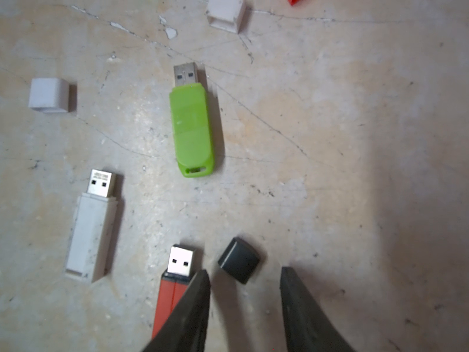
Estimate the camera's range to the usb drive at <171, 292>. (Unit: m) Approximately 0.098 m
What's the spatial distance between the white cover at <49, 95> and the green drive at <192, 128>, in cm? Approximately 8.3 cm
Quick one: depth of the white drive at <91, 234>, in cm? Approximately 10.2 cm
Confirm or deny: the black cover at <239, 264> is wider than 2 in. No
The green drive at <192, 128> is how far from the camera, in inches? Approximately 3.9 in
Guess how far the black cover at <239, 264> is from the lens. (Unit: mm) Approximately 98 mm
